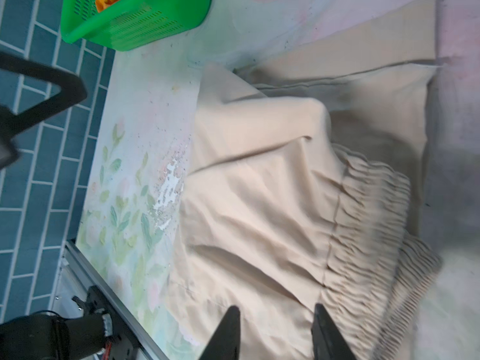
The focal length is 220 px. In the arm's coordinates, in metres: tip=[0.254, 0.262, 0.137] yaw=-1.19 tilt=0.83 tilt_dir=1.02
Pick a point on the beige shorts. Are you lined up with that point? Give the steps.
Beige shorts: pixel (276, 189)
Where the gripper would land if it went straight down: (327, 281)
Error right in the picture ≈ -0.036 m
Error up in the picture ≈ 0.063 m
Picture right, in the arm's axes = (cos(yaw), sin(yaw)) = (cos(-1.19), sin(-1.19)) = (0.372, -0.928)
Picture up, in the arm's axes = (-sin(yaw), cos(yaw)) = (0.928, 0.372)
Move = error right × picture right + error up × picture up = -0.036 × (0.372, -0.928) + 0.063 × (0.928, 0.372) = (0.045, 0.057) m
Goal = tip + move = (0.254, 0.262) + (0.045, 0.057) = (0.299, 0.319) m
Distance to move = √(0.045² + 0.057²) = 0.073 m
Lined up (within 0.02 m)? 0.073 ≥ 0.02, so no
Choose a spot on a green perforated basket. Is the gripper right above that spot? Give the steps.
Green perforated basket: pixel (145, 24)
Where the gripper would land if it went straight down: (327, 281)
Error right in the picture ≈ -0.279 m
Error up in the picture ≈ 0.339 m
Picture right, in the arm's axes = (cos(yaw), sin(yaw)) = (cos(-1.19), sin(-1.19)) = (0.372, -0.928)
Picture up, in the arm's axes = (-sin(yaw), cos(yaw)) = (0.928, 0.372)
Move = error right × picture right + error up × picture up = -0.279 × (0.372, -0.928) + 0.339 × (0.928, 0.372) = (0.211, 0.385) m
Goal = tip + move = (0.254, 0.262) + (0.211, 0.385) = (0.465, 0.647) m
Distance to move = √(0.211² + 0.385²) = 0.439 m
Lined up (within 0.02 m)? 0.439 ≥ 0.02, so no
